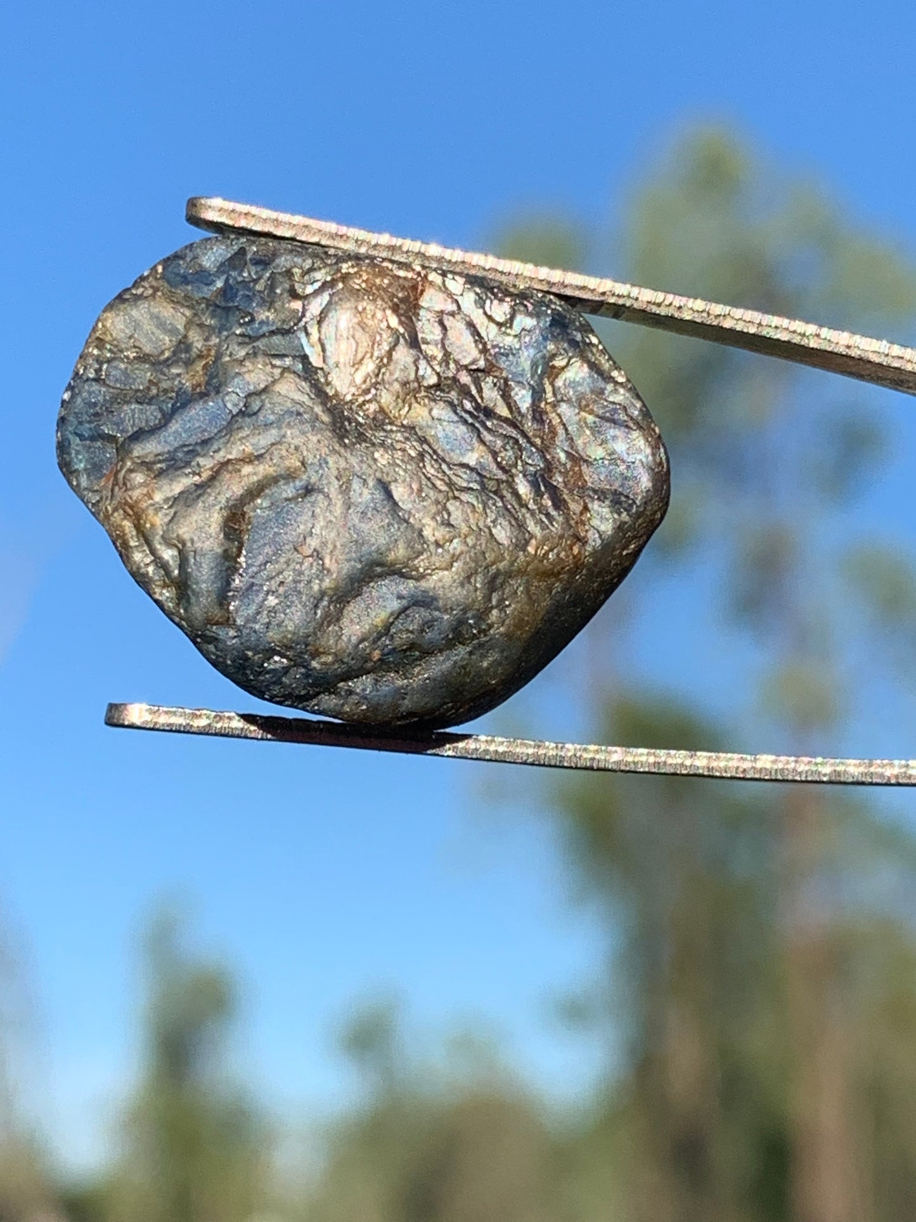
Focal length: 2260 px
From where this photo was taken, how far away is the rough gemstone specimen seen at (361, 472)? 6.2 centimeters
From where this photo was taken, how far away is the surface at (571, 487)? 6.5 centimeters
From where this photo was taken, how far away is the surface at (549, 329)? 6.5 centimeters
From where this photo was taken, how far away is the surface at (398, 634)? 6.2 centimeters
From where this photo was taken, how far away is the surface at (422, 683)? 6.3 centimeters
